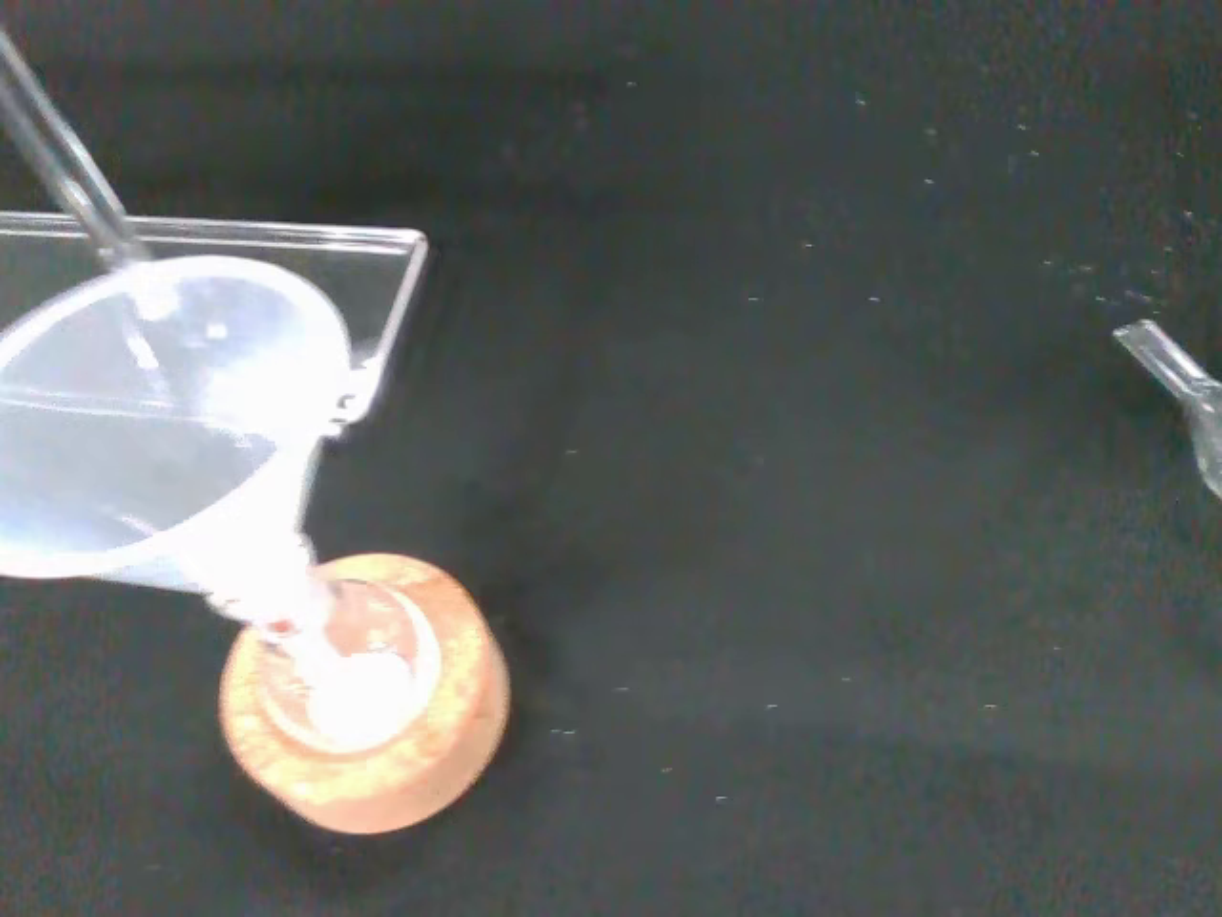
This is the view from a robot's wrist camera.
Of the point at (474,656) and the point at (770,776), the point at (474,656) is higher.
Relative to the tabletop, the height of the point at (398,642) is 4.2 centimeters.
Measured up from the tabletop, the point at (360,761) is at 3.0 centimeters.
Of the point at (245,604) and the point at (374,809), the point at (245,604) is higher.
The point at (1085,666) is 0.0 centimeters above the tabletop.
